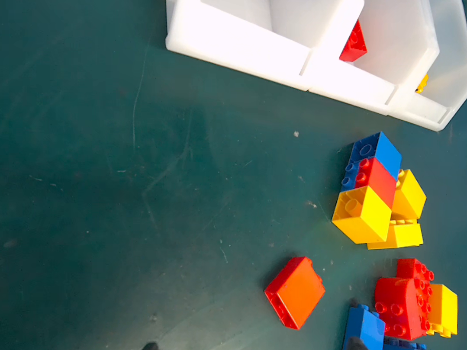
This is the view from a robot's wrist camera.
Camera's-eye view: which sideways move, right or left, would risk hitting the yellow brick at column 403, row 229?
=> right
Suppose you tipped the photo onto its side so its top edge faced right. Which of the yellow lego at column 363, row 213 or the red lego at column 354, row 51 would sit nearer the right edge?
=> the red lego
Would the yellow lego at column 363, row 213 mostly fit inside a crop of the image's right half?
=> yes
